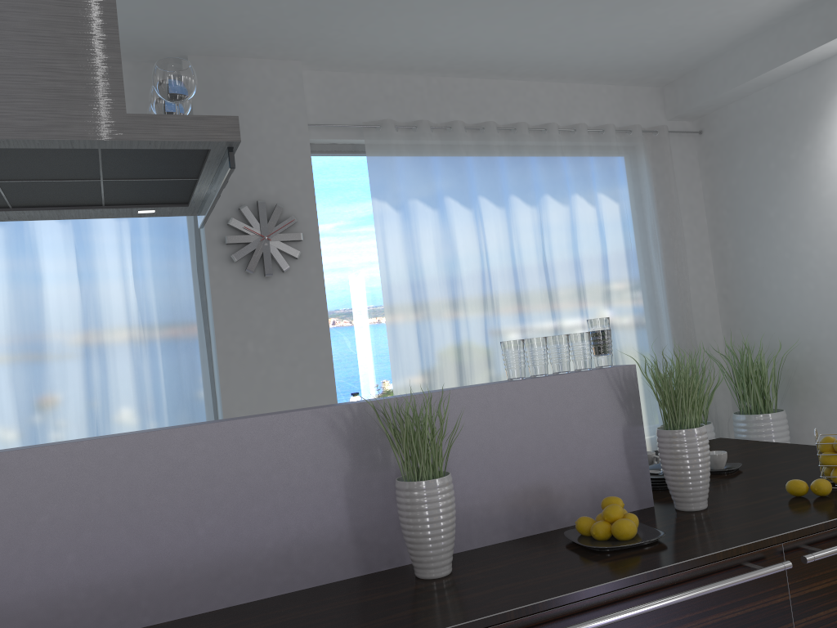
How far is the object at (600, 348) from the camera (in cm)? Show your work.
Edge pixels: (600, 329), (603, 367)
Actual size: about 12.1 cm
Size in the image = sqrt((603 - 600)^2 + (367 - 329)^2) = 38 px
Focal length: about 720 px
Distance = focal length * actual size / size in the image = 720 * 12.1 / 38 = 229.3 cm
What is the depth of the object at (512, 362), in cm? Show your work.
Edge pixels: (512, 340), (515, 379)
Actual size: about 11.8 cm
Size in the image = sqrt((515 - 512)^2 + (379 - 340)^2) = 39 px
Distance = focal length * actual size / size in the image = 720 * 11.8 / 39 = 217.8 cm
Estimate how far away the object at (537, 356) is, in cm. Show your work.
Edge pixels: (534, 337), (539, 376)
Actual size: about 11.9 cm
Size in the image = sqrt((539 - 534)^2 + (376 - 337)^2) = 39 px
Distance = focal length * actual size / size in the image = 720 * 11.9 / 39 = 219.7 cm
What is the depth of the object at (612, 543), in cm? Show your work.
Edge pixels: (570, 541), (664, 533)
Actual size: about 25.4 cm
Size in the image = sqrt((664 - 570)^2 + (541 - 533)^2) = 94 px
Distance = focal length * actual size / size in the image = 720 * 25.4 / 94 = 194.6 cm
